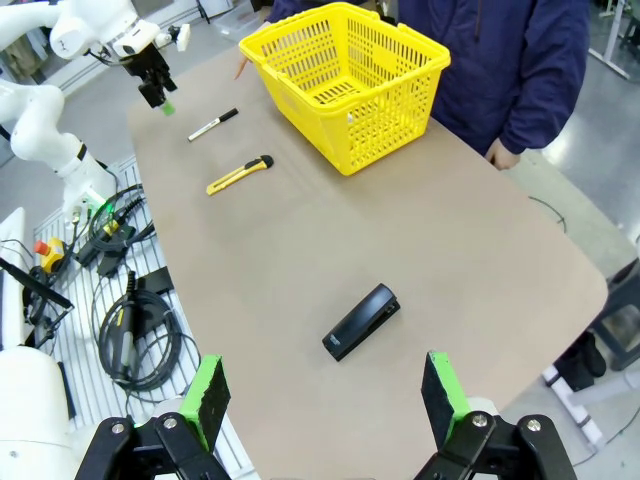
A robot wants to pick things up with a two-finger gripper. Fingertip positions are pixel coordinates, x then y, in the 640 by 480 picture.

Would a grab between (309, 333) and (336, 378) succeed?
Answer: No

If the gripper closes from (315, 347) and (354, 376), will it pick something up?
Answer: No

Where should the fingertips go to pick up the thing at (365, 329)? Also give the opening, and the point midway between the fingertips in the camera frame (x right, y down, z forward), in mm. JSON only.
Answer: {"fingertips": [[346, 305], [386, 334]], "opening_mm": 69, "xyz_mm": [62, 97, 482]}

